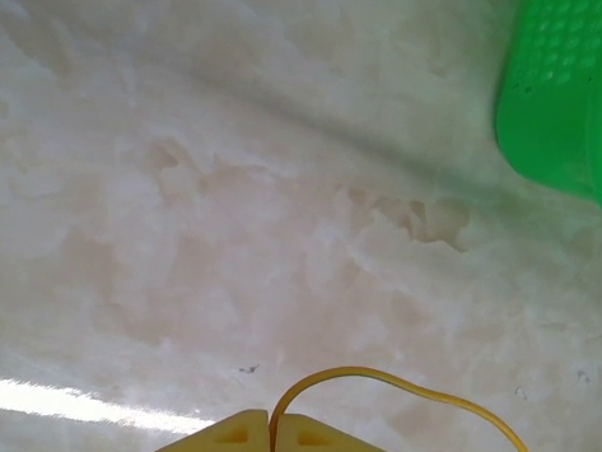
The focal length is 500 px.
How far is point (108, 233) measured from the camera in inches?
8.36

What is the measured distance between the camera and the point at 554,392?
1.063 feet

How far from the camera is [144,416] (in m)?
0.23

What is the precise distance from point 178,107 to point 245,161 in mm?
37

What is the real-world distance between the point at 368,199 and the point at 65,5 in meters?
0.16

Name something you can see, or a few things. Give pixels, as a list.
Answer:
- yellow cable (405, 390)

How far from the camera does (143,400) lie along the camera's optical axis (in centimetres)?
22.6

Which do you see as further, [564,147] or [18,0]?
[564,147]

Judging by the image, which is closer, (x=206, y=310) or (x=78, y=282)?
(x=78, y=282)

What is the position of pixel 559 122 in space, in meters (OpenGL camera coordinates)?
(0.110, 0.044, -0.222)

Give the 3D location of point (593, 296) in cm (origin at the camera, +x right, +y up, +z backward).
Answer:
(18.6, -4.5, -32.6)

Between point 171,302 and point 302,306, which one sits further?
point 302,306

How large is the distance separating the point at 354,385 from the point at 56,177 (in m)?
0.18

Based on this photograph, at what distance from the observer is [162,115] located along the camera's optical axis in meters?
0.21

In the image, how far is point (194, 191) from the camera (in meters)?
0.22

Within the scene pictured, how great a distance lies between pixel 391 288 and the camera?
0.882 ft

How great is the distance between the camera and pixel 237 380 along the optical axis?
24.2 cm

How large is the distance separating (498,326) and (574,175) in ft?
0.36
